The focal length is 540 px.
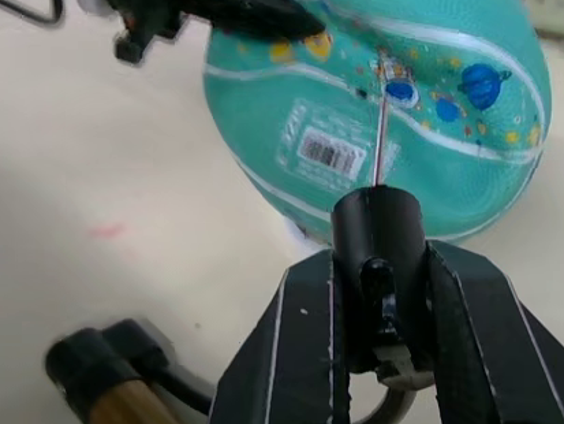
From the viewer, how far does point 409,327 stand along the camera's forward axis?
0.08 meters

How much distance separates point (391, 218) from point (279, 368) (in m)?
0.04

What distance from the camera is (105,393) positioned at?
225mm

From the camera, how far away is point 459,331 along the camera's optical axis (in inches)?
2.76

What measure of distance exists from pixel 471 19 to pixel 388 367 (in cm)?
18.0

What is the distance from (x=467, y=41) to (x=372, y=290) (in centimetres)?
17.0

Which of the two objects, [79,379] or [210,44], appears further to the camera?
[210,44]

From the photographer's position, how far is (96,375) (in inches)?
9.10

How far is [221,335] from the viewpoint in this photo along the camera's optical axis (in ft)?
0.88

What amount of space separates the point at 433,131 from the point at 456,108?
0.55 inches

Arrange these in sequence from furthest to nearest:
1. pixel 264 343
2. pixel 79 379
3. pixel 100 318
pixel 100 318 → pixel 79 379 → pixel 264 343

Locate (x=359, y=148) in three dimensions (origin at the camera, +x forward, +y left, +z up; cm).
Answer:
(25.1, -3.7, 3.0)

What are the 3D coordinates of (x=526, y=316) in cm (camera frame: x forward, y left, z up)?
(6.8, -3.2, -1.4)

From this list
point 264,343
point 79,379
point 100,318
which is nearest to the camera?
point 264,343

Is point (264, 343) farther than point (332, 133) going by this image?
No

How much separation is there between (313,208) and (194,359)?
0.303 feet

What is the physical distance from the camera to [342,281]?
0.287ft

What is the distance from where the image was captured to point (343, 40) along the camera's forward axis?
0.839 ft

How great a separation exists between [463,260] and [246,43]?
0.718 ft

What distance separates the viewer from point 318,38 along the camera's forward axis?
261mm

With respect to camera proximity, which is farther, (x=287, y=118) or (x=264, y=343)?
(x=287, y=118)

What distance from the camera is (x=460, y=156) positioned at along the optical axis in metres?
0.23

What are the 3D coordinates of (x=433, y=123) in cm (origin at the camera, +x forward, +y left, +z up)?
(23.4, -6.7, 3.9)
